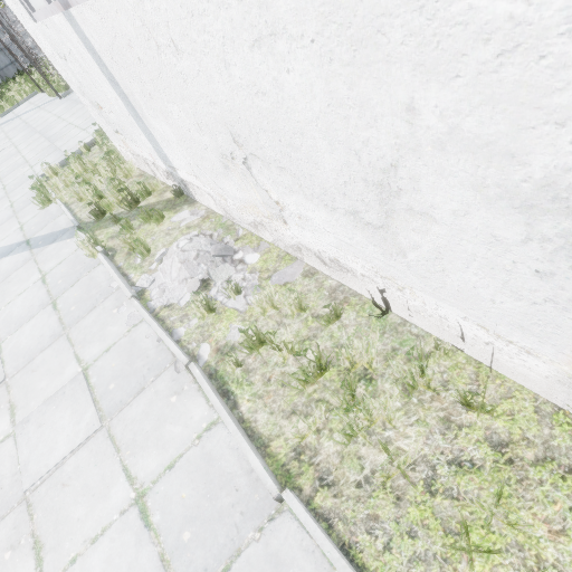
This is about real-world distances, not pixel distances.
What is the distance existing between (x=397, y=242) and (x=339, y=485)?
5.96 feet

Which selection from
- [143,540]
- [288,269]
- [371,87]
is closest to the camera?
[371,87]

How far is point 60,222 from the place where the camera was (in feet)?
25.3

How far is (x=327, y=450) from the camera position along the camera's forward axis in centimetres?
274

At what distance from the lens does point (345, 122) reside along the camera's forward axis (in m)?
2.11

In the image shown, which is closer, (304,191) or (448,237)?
(448,237)

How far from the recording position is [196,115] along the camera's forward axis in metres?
3.66

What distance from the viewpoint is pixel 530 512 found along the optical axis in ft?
6.89

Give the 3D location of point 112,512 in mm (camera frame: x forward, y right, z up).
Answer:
(3040, -1551, -2023)

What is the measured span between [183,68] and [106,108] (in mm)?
4092

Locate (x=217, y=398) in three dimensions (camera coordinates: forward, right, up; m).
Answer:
(3.26, -0.64, -1.05)

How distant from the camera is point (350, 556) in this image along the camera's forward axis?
225cm

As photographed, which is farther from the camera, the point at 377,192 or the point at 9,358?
the point at 9,358

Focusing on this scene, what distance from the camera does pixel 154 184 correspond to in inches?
270

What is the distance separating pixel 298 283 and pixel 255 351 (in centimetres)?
101

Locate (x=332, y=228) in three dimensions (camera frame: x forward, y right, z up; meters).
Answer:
(3.12, 0.40, 0.48)

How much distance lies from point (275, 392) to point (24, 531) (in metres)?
2.75

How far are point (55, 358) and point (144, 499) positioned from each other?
8.97 feet

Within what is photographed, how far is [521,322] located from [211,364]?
2.78 meters

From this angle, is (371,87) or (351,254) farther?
(351,254)

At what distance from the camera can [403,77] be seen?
1642 millimetres

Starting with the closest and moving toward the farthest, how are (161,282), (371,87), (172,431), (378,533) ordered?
(371,87), (378,533), (172,431), (161,282)

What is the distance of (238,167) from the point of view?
3.75 meters
